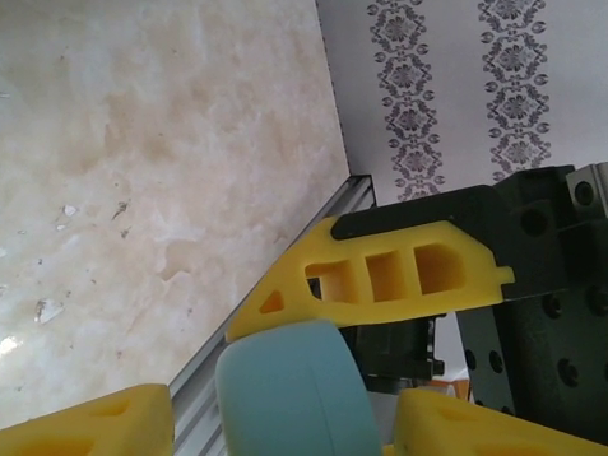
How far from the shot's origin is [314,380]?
0.09 metres

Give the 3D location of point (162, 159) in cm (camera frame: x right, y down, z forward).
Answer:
(-10.0, -4.8, 35.1)

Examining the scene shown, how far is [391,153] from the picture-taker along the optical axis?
71.7cm

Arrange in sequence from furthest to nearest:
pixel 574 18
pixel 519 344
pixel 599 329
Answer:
pixel 574 18
pixel 519 344
pixel 599 329

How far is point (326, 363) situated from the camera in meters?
0.09

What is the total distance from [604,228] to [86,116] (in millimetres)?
274

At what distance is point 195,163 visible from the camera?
0.38 meters

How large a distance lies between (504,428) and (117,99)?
11.97 inches

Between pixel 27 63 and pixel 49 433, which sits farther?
pixel 27 63

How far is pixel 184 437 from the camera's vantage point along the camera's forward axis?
36.5 cm

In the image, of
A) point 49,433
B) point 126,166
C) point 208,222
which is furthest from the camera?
point 208,222

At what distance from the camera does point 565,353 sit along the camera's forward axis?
0.12 meters

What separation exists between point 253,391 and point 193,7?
36.8 centimetres

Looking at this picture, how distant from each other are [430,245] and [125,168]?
0.26 m

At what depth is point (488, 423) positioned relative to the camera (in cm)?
7.6

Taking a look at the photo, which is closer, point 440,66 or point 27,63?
point 27,63

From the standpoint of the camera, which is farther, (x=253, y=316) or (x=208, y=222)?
(x=208, y=222)

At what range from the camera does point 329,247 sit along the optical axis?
0.12 meters

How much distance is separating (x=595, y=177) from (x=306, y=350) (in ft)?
0.27

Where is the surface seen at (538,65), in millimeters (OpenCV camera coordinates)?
(275, -191, 598)

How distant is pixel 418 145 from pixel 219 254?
1.282 ft

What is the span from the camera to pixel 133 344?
0.32 m

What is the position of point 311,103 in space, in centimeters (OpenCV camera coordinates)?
(0.8, -14.2, 57.3)
